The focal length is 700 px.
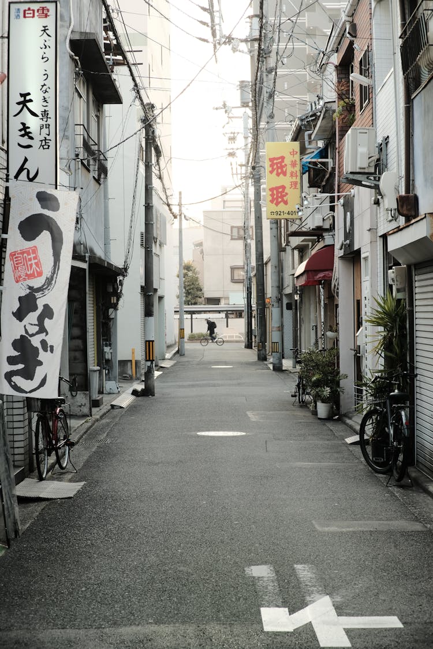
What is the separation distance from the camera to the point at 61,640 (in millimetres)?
4480

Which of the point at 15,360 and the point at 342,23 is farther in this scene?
the point at 342,23

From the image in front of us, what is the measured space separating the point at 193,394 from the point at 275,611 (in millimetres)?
15733

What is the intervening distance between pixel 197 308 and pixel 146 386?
161 ft

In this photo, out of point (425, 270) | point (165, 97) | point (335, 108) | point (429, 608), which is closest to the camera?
point (429, 608)

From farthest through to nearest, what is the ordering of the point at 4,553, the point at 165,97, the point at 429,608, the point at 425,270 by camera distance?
the point at 165,97 → the point at 425,270 → the point at 4,553 → the point at 429,608

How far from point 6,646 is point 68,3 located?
15.3 m

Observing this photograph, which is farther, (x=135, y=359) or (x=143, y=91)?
(x=143, y=91)

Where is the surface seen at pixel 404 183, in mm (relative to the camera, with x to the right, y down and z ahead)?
(2780, -2093, 10312)

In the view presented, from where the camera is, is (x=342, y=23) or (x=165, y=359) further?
(x=165, y=359)

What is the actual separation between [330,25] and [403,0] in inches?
1564

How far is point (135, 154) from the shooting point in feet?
94.2

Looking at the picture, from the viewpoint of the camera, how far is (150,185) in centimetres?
2152

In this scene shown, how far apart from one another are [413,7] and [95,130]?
12.7 metres

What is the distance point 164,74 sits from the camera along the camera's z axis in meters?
45.5

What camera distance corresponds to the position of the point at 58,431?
396 inches

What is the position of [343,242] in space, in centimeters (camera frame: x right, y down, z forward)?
(287, -187, 1577)

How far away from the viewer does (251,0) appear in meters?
17.7

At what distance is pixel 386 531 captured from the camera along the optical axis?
7000 millimetres

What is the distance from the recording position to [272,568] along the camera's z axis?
5.85m

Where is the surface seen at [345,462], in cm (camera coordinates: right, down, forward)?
(198, 212, 1071)

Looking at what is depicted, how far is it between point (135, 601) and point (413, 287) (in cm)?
649

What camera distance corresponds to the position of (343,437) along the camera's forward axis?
13.2 metres
